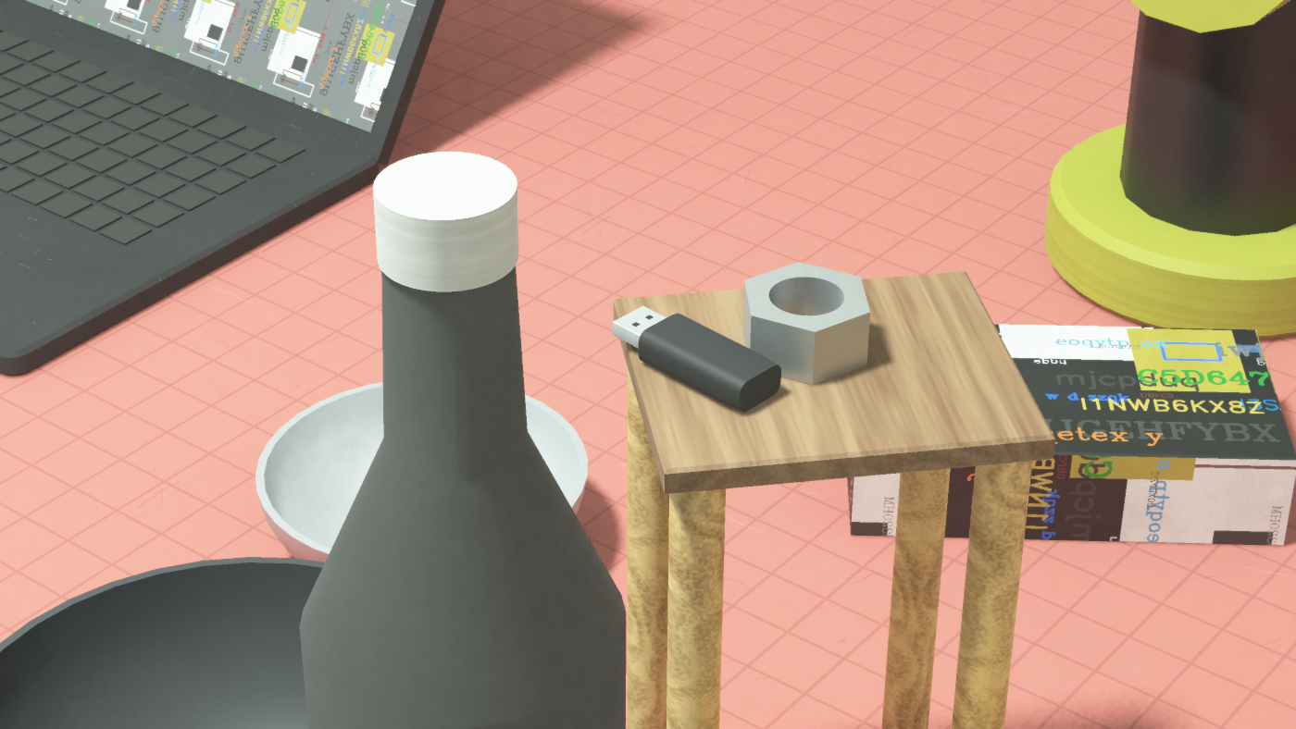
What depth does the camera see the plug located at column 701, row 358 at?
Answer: 0.668 meters
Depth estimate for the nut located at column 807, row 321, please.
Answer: 0.671 meters
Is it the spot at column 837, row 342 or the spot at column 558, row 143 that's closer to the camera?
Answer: the spot at column 837, row 342
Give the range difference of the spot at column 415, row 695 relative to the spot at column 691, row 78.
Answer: -0.696 meters
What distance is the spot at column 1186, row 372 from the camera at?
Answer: 0.953 meters
